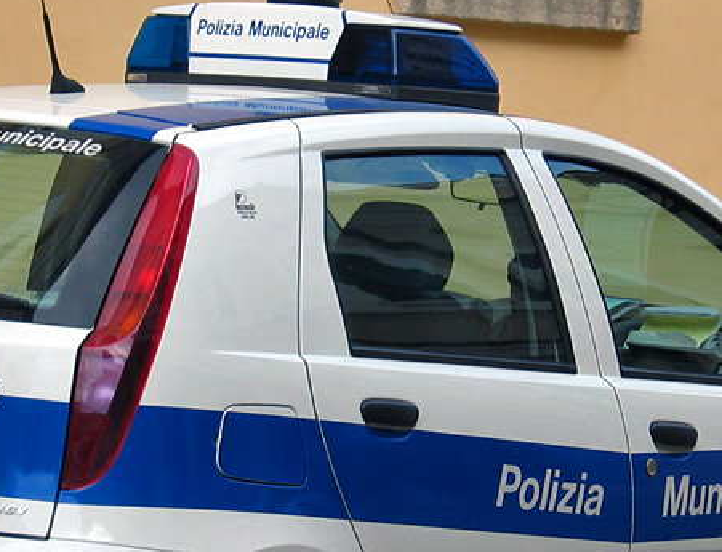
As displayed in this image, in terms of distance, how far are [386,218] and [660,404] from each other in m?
0.83

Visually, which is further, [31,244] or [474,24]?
[474,24]

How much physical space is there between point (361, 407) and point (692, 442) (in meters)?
1.00

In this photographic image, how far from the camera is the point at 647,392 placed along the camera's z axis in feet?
17.9

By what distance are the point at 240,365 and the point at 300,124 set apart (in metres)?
0.62

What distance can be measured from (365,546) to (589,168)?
1222 mm

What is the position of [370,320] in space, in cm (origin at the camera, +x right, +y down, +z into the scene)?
(2, 9, 497)

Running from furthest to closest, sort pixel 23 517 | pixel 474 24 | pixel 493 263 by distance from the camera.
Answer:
1. pixel 474 24
2. pixel 493 263
3. pixel 23 517

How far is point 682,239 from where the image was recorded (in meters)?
5.75

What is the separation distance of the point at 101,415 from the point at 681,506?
5.31ft

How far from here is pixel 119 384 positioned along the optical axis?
444 cm

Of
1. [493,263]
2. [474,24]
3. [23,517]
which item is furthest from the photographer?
[474,24]

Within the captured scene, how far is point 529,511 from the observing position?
516 cm

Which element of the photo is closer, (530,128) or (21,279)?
(21,279)

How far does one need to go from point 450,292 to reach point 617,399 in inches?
19.4

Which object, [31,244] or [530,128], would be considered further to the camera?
[530,128]

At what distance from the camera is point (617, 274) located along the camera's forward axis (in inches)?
219

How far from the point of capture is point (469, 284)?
5225 mm

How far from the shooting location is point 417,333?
5058mm

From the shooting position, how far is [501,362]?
520 centimetres

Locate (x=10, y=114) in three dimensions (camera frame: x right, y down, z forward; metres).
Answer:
(-0.73, -0.34, 4.96)

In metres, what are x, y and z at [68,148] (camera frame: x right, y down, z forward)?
(-0.59, -0.26, 4.81)

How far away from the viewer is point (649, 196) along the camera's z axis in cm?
575
